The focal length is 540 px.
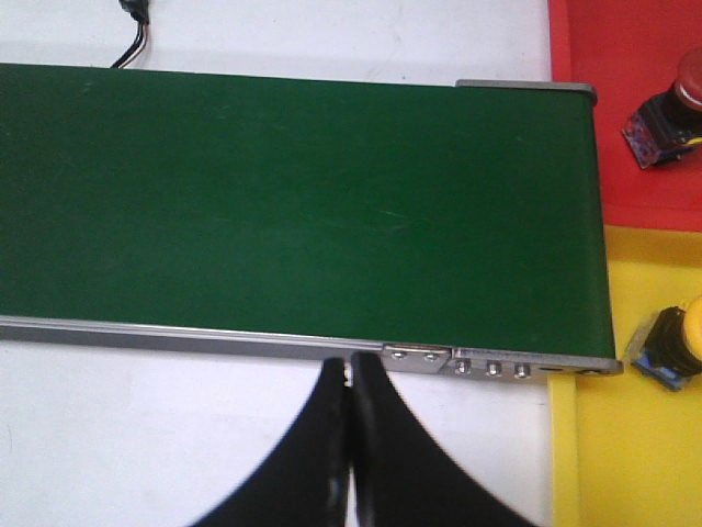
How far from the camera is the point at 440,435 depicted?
0.311m

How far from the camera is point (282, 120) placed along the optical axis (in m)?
0.306

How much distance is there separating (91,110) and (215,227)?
0.106m

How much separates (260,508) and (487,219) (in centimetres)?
23.9

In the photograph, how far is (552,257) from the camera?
276 millimetres

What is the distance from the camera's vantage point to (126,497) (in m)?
0.303

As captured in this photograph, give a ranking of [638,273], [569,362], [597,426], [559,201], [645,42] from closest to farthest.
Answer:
[569,362] < [559,201] < [597,426] < [638,273] < [645,42]

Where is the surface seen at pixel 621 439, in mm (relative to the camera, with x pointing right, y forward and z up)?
(153, 304, -105)

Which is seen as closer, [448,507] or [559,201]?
[448,507]

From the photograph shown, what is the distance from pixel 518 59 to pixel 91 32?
323 mm

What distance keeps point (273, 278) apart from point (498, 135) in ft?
0.481

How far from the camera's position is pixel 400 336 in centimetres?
26.2

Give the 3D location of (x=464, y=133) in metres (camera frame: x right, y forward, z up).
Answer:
(0.065, 0.301, 0.065)

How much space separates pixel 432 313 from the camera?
0.872ft

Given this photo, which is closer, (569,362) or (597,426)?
(569,362)

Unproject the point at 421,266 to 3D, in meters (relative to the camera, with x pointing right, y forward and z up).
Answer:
(0.038, 0.274, -0.008)

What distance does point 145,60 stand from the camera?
1.333ft

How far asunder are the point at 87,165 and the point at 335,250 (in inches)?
5.74

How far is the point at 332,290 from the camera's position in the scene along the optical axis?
27.1 cm

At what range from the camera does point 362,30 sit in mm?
412

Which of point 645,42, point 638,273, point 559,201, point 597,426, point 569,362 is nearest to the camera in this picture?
point 569,362

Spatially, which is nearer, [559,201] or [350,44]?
[559,201]

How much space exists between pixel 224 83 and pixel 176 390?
0.182 meters
